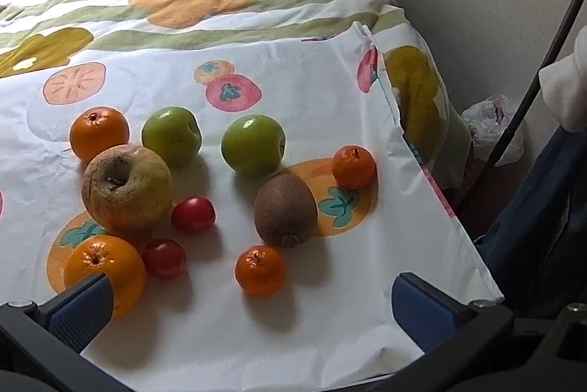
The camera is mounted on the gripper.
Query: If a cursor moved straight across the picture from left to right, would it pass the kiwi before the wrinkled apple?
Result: no
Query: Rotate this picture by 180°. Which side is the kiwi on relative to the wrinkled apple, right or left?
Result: left
